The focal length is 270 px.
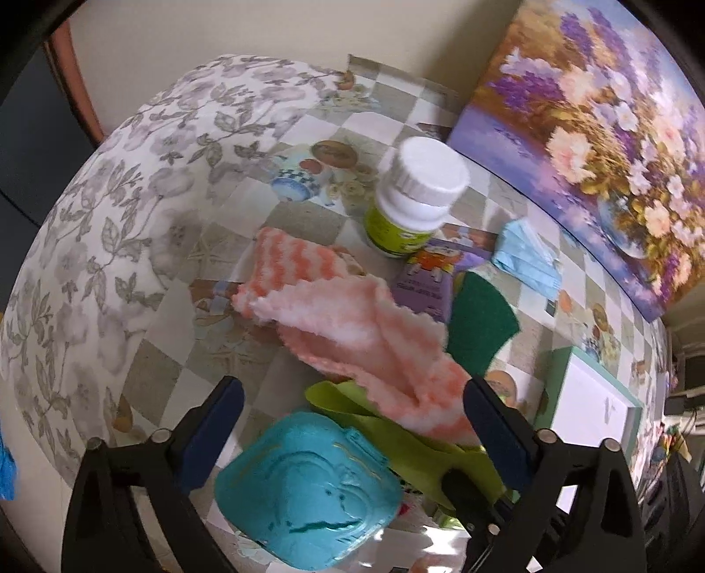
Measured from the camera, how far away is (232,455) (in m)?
0.173

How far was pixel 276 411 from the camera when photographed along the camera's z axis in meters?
0.189

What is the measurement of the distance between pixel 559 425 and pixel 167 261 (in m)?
0.445

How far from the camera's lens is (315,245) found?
0.580 ft

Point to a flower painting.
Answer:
[608, 132]

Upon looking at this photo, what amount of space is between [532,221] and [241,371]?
1.233ft

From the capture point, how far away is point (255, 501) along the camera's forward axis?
97 millimetres

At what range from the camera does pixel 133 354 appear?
177 mm

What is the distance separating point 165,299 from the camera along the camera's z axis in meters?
0.196

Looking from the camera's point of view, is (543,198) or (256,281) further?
(543,198)

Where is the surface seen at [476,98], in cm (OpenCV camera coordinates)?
(15.1, -24.6, 23.1)

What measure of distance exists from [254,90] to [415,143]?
307 millimetres

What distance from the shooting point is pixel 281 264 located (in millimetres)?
179

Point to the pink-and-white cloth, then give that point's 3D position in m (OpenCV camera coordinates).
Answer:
(353, 318), at (0.001, 0.009, 0.153)

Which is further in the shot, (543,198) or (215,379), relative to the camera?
(543,198)

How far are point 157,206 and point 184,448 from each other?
262mm

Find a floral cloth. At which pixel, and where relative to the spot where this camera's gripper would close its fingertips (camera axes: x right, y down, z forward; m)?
(132, 185), offset (-0.257, -0.173, 0.087)

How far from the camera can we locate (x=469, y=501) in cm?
10.9

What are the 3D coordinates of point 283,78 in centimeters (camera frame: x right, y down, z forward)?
(-10.5, -34.6, 30.1)

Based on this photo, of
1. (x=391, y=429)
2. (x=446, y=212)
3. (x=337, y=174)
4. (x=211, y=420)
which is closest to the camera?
(x=211, y=420)
